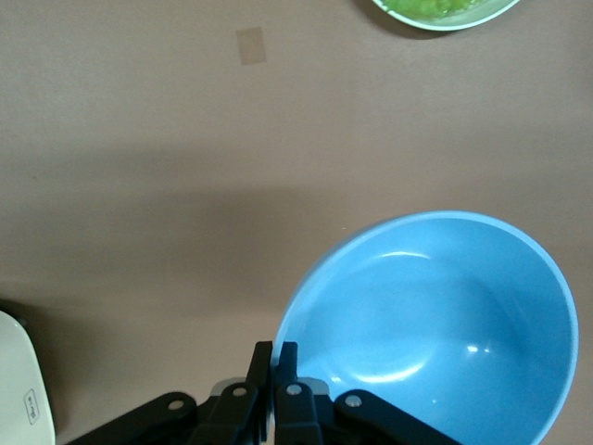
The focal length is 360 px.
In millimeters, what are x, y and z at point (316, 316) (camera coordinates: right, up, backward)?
(8, -44, -177)

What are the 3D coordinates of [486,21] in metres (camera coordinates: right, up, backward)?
(0.170, 0.185, -0.322)

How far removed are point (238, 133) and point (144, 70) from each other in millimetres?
100

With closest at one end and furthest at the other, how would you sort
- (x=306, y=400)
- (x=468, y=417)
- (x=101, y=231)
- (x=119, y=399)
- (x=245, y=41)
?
(x=306, y=400) < (x=468, y=417) < (x=245, y=41) < (x=101, y=231) < (x=119, y=399)

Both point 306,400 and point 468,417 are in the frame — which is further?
point 468,417

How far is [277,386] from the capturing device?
0.407 feet

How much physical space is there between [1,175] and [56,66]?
12.4cm

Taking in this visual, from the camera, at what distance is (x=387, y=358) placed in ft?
0.613

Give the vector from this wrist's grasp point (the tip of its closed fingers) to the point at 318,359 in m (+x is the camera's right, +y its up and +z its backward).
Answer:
(0.020, -0.004, -0.015)

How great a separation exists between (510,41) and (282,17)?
21.1 centimetres

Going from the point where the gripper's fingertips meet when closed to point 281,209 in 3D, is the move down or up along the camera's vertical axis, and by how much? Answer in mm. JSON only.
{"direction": "up", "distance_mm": 79}

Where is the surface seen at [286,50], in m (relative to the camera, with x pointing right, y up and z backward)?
(-0.011, 0.158, -0.322)

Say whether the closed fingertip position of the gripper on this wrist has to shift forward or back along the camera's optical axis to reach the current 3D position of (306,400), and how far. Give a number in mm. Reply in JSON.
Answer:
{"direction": "back", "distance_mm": 53}

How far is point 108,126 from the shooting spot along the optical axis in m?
0.337

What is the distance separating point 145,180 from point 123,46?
0.121 m

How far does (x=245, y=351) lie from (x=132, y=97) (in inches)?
11.76

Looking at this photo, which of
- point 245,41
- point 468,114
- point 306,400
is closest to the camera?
point 306,400

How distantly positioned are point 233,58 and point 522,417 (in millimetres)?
330

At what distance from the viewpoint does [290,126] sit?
0.345 metres

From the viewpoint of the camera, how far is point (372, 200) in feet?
1.226

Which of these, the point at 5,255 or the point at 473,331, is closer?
the point at 473,331

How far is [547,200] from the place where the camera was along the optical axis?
0.383 metres

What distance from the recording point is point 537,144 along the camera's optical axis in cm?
36.1

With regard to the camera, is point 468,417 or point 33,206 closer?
point 468,417

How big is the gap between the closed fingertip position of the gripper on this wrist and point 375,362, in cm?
5.5

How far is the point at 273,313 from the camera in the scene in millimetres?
411

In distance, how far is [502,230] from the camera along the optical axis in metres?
0.153
